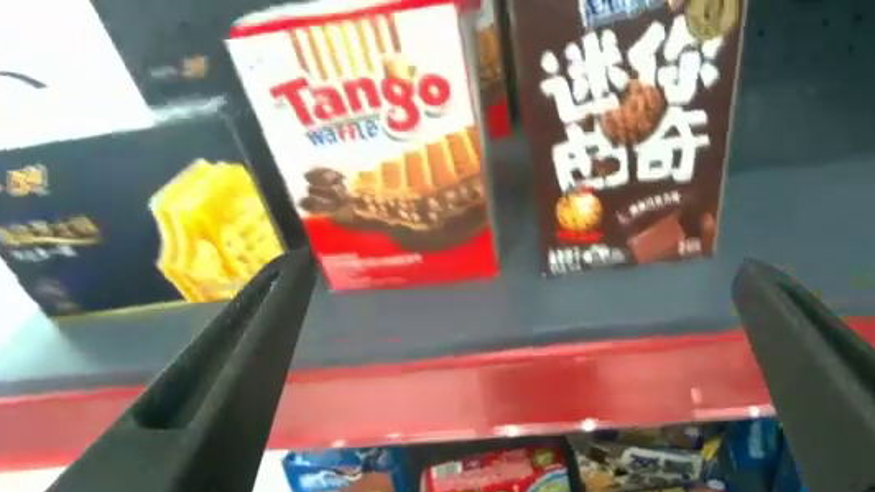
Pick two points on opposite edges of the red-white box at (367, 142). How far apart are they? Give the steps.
Physical span ≈ 10.2 cm
Opposite edges: (271, 150), (483, 134)
Apparent span = √((483 - 271)² + (150 - 134)²) = 213 px
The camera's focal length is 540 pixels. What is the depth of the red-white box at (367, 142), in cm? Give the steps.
Depth = focal length × physical span / apparent span = 540 × 10.2 / 213 = 25.9 cm
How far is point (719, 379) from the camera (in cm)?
25.2
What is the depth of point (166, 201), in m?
0.29
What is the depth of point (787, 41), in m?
0.45
